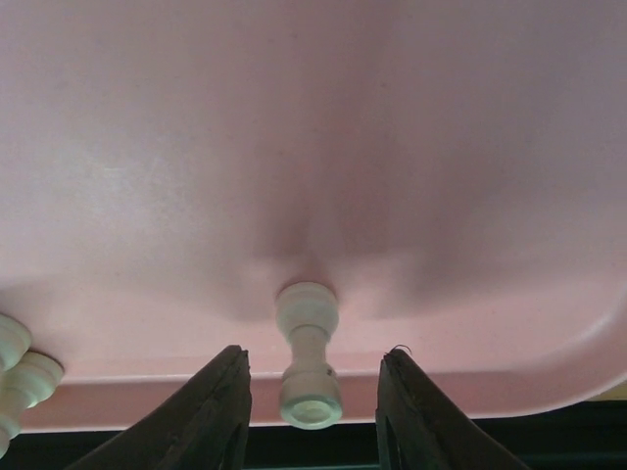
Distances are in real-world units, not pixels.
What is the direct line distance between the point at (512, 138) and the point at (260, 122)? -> About 2.0 inches
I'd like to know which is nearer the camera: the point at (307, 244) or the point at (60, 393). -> The point at (307, 244)
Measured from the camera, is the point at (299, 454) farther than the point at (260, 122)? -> Yes
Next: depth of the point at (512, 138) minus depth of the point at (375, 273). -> About -0.8 inches
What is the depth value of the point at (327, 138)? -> About 3.0 inches
